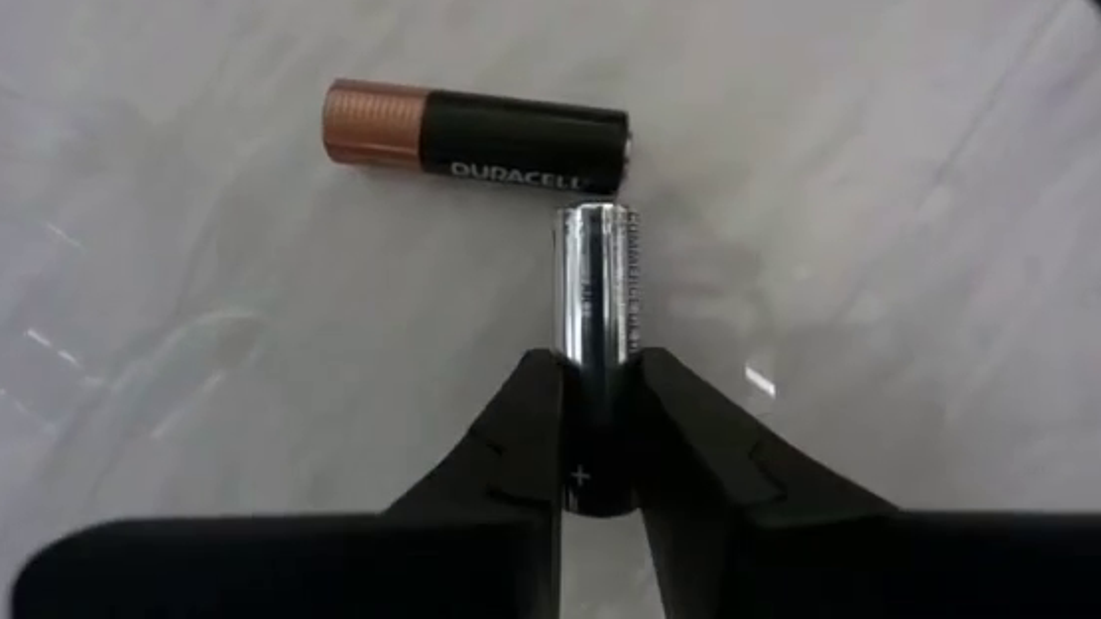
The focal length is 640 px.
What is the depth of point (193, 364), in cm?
12.0
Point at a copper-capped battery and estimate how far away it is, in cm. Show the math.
Location: (475, 139)
Endpoints: (322, 120), (625, 155)
Size in pixels = √((625 − 322)² + (155 − 120)²) = 305 px
Physical size ≈ 5.1 cm
Distance = focal length × physical size / size in pixels = 640 × 5.1 / 305 = 10.7 cm
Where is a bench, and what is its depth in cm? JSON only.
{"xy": [135, 362], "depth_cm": 12.1}
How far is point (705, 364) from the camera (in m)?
0.114
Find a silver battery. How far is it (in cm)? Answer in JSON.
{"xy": [598, 272], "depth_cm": 9.8}
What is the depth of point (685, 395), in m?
0.084
